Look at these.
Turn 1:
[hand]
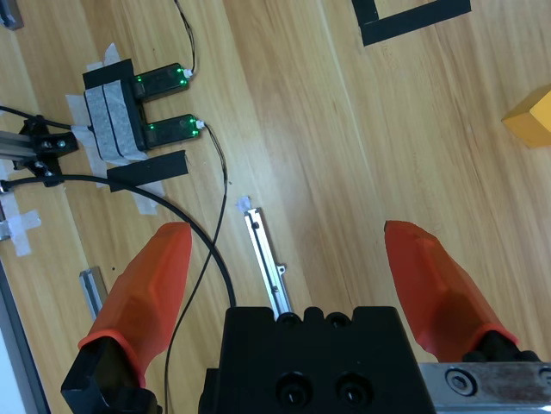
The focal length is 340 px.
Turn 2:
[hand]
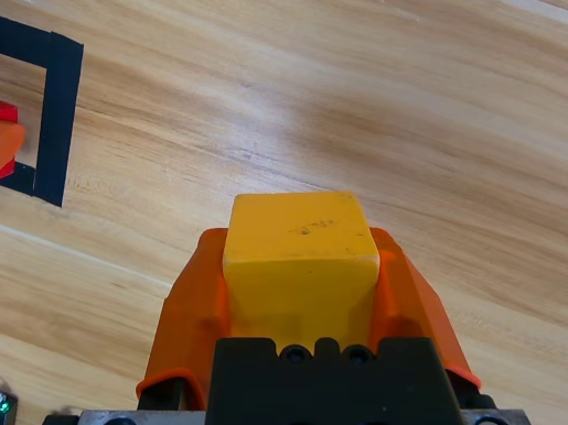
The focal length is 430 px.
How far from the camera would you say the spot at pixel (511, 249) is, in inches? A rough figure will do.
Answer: 10 inches
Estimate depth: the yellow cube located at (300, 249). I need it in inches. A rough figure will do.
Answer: 5 inches
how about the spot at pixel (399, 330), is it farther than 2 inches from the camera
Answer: yep
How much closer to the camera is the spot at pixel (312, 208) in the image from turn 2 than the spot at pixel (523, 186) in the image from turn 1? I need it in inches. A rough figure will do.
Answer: 7 inches
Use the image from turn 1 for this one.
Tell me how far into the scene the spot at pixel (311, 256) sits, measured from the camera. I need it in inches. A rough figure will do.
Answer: 14 inches
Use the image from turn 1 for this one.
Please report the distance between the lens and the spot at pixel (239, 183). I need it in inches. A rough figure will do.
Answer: 14 inches
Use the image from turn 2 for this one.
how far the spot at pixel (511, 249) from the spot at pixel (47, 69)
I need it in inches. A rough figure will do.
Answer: 11 inches
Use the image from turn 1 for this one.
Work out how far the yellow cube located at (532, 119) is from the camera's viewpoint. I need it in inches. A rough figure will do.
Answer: 11 inches
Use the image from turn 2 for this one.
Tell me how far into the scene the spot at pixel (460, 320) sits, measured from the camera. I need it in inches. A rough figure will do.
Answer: 11 inches
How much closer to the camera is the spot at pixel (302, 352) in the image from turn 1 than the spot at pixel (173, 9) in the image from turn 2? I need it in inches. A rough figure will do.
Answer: 6 inches
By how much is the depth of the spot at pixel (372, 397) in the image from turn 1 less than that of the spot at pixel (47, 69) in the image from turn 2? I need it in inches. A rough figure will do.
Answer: 7 inches
